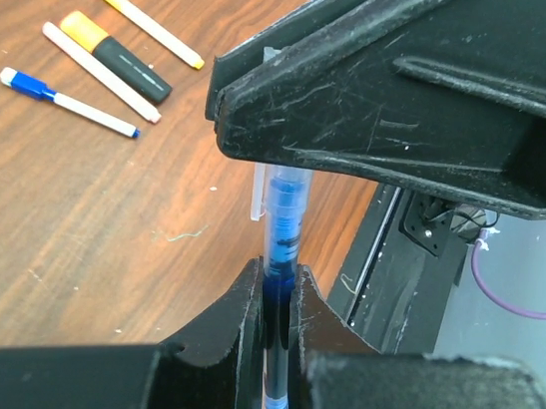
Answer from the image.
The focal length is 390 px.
1. Is the cap at <76, 24> narrow enough to go between the gripper's fingers at their full opening of 2 inches? True or false?
true
2. For the cap at <76, 24> to reach the location of the pen at <13, 79>, what distances along the camera's left/right, up/down and forward/back are needed? In inches, please.
1.2 inches left; 2.4 inches down; 1.4 inches back
